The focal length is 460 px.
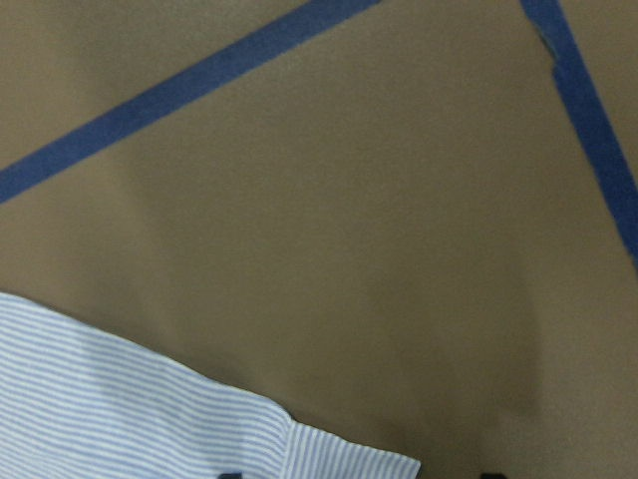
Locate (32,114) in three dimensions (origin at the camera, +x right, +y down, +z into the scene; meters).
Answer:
(-0.097, -0.042, 0.156)

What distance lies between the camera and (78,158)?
156 mm

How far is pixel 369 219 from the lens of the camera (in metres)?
0.149

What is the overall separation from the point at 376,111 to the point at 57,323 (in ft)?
0.427

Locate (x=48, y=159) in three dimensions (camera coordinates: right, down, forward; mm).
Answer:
(-93, -27, 157)

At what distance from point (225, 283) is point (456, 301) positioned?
0.076 meters

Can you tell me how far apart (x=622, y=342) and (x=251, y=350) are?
0.120 m

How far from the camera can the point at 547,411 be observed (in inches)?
5.91

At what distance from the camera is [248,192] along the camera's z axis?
5.96 inches

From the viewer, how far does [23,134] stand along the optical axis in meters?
0.157

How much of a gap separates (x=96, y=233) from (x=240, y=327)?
0.059 m

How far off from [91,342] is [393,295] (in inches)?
4.11

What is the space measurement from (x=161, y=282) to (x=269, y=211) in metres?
0.045

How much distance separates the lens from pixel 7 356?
0.530ft

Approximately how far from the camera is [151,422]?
158mm

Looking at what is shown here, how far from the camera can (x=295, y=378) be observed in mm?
158

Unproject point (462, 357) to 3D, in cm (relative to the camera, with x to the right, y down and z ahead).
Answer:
(4.6, 3.9, 15.1)

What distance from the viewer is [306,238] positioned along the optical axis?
0.496ft
